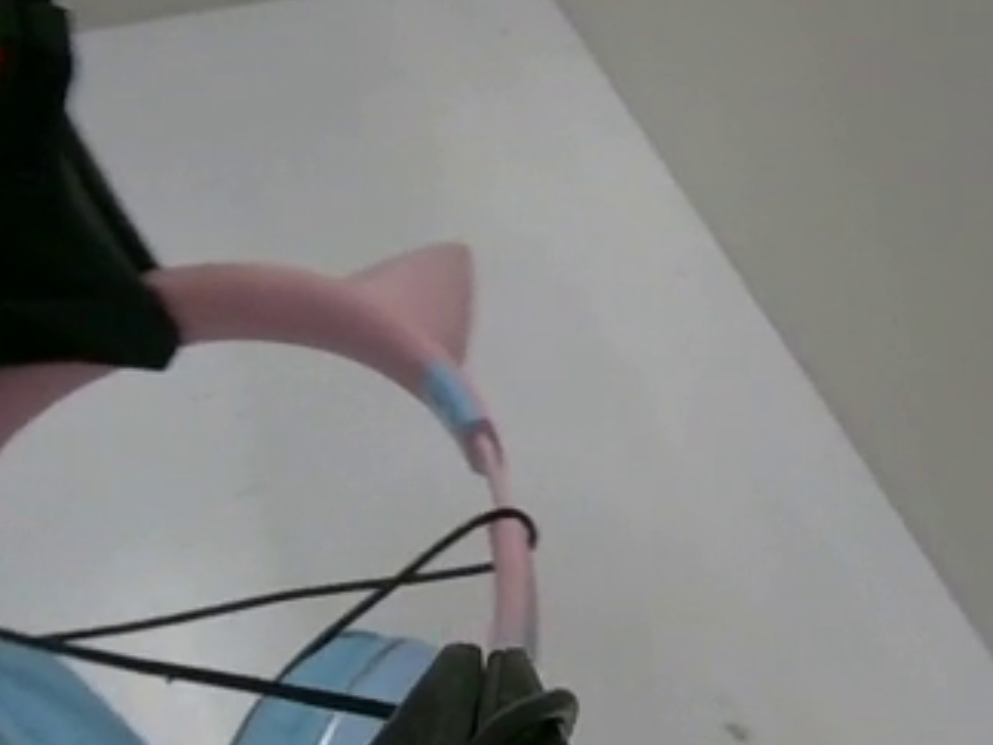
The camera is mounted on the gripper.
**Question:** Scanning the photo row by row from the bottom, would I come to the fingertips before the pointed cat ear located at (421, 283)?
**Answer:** yes

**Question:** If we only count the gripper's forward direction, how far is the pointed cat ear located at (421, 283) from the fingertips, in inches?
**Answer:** 7.3 inches

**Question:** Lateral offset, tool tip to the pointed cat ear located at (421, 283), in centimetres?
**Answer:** left: 2.7 centimetres

